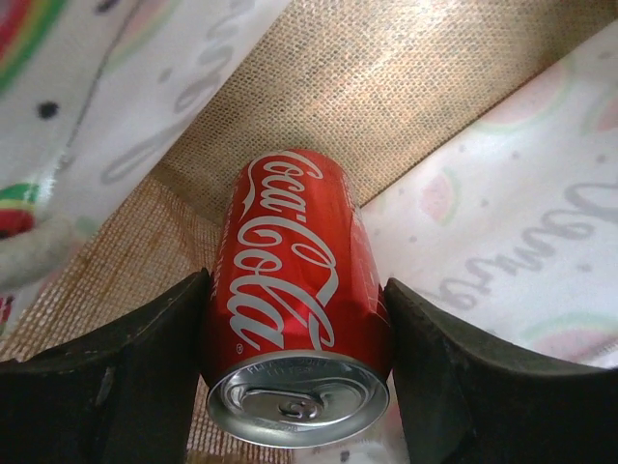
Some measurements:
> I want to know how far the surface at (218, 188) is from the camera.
204 mm
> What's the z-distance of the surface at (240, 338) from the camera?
96 mm
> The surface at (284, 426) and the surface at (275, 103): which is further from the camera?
the surface at (275, 103)
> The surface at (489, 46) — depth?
166 mm
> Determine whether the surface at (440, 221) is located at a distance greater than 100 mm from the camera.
yes
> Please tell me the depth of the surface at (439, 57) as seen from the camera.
168 mm
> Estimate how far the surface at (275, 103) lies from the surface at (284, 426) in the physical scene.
136 mm
